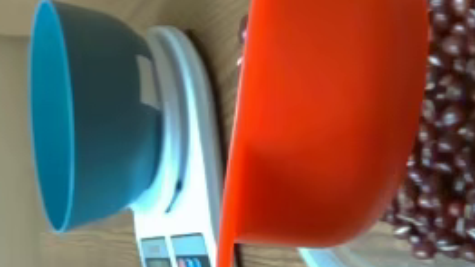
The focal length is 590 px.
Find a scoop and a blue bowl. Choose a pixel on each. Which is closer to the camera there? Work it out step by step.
Scoop: pixel (332, 82), depth ≈ 9.4 cm
Blue bowl: pixel (95, 111), depth ≈ 35.6 cm
Compare the depths: 9.4 < 35.6
Closer: scoop
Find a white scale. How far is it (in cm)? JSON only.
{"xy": [174, 207], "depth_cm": 42.6}
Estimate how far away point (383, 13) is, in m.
0.097
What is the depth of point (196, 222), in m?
0.398
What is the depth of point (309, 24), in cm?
9.5
